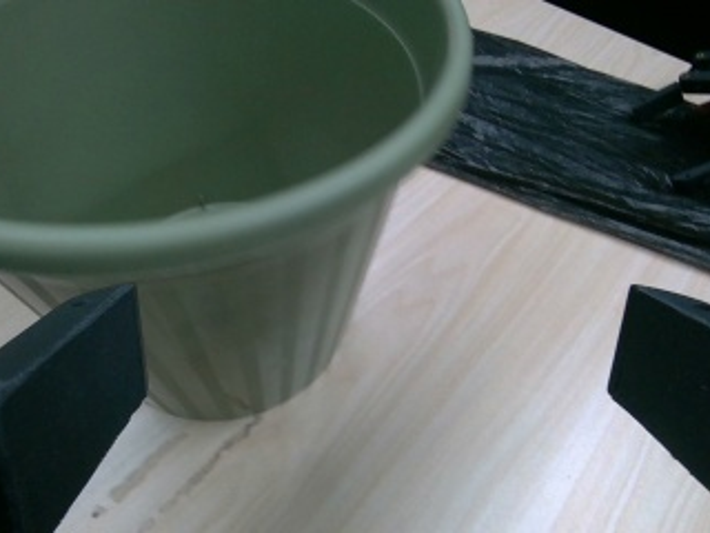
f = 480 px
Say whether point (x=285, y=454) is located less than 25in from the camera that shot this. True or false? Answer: True
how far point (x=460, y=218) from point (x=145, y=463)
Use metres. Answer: Roughly 0.275m
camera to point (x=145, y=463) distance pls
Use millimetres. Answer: Roughly 259mm
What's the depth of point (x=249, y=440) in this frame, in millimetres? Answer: Roughly 271mm
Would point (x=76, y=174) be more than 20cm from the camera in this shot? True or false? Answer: True
